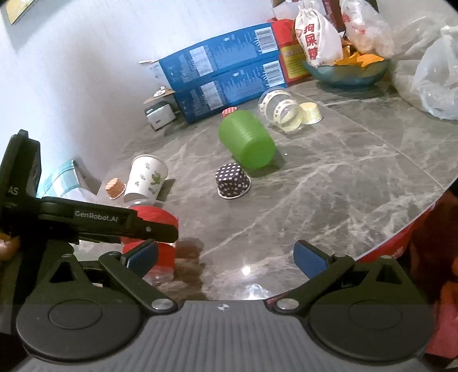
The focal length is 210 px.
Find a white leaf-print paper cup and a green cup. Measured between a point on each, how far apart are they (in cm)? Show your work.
White leaf-print paper cup: pixel (148, 172), depth ≈ 33.4 cm
Green cup: pixel (244, 134), depth ≈ 29.2 cm
Gap in the image plane ≈ 16.0 cm
Depth gap = 33.4 - 29.2 = 4.2 cm
Straight-line distance = √(gap in the image plane² + depth gap²) = √(16.0² + 4.2²) = 16.5 cm
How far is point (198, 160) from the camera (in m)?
0.40
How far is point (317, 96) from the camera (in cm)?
43.8
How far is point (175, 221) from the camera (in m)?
0.23
